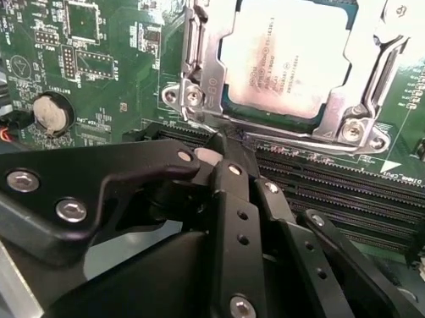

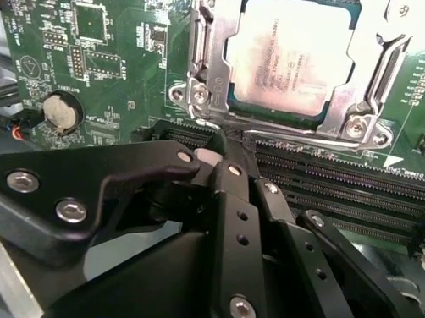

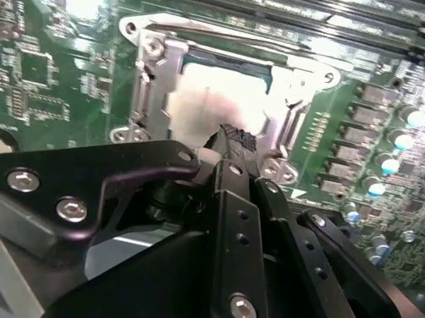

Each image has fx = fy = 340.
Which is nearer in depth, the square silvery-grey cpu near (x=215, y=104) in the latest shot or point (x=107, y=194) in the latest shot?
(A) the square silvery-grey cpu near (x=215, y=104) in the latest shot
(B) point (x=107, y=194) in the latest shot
B
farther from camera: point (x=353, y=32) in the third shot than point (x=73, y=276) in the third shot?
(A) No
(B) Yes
B
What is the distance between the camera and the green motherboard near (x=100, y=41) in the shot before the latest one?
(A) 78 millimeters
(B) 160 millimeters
B
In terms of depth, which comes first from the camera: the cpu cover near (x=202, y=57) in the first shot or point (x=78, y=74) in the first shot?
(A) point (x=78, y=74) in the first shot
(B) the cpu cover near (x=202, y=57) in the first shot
B
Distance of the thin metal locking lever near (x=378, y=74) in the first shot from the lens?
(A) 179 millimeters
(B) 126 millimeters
B
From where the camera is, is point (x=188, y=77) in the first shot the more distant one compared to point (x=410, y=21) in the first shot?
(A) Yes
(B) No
A
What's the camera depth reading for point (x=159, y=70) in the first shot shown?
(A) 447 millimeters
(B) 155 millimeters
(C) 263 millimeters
B
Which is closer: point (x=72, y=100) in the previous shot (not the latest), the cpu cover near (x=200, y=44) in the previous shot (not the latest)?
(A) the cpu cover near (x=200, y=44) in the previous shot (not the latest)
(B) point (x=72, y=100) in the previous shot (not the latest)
A
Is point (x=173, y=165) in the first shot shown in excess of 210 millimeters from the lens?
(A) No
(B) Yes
A
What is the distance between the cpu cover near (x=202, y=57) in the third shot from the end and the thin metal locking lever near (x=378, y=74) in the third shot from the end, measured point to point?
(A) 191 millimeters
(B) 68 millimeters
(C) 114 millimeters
B
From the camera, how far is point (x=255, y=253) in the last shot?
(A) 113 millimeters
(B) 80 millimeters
B
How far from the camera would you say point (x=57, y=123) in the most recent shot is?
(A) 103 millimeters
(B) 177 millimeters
B
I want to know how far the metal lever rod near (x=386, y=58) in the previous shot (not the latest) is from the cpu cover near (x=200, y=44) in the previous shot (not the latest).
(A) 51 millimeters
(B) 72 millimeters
B
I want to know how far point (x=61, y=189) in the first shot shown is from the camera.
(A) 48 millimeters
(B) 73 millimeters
B
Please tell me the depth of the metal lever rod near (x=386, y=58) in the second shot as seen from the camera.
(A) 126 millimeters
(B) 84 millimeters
A
